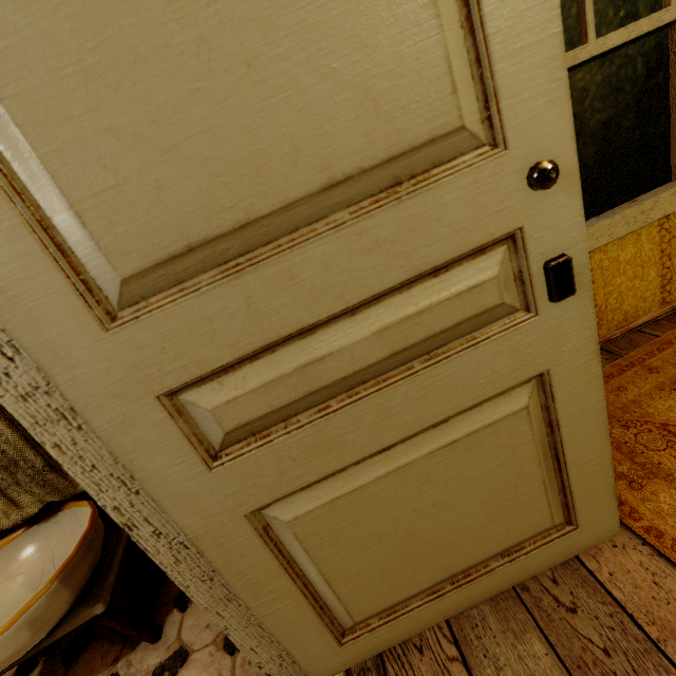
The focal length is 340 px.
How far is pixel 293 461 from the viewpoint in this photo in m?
0.79

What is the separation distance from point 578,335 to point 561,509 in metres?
0.60

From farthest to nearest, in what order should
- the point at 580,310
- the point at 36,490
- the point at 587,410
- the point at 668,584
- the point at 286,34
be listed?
1. the point at 36,490
2. the point at 668,584
3. the point at 587,410
4. the point at 580,310
5. the point at 286,34

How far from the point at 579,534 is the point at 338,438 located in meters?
0.91

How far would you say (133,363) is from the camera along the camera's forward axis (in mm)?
651

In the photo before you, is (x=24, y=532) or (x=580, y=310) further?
(x=24, y=532)

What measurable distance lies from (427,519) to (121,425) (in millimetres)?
797

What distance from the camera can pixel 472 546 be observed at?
1005 millimetres

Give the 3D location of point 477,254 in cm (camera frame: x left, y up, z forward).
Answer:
(-30, 18, 73)

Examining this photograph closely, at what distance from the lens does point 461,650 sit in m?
1.04

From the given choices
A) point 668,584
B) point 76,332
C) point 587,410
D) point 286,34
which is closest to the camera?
point 286,34

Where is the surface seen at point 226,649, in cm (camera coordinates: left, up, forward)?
(43, -121, 132)

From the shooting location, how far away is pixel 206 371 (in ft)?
2.24

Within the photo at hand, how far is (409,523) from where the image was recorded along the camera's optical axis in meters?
0.93

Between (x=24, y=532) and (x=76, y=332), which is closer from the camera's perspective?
(x=76, y=332)

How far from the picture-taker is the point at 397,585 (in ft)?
3.28

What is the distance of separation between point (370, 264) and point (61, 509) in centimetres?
197

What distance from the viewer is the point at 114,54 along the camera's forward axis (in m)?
0.50

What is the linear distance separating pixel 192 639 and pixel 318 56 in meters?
1.99

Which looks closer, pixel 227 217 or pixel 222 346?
pixel 227 217

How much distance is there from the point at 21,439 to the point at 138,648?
1.02 meters

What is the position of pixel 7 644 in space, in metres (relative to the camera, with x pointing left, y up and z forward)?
(1.08, -1.01, 1.11)

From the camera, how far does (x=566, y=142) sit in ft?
2.18
